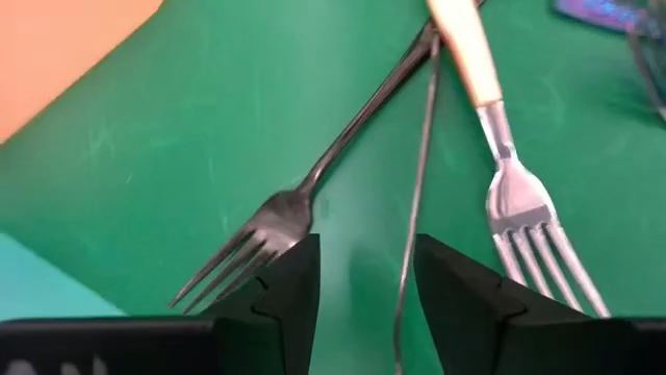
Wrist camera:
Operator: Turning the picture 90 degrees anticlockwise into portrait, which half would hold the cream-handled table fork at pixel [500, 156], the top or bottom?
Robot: Top.
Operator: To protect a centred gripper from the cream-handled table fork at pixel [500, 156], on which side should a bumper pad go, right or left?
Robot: Right.
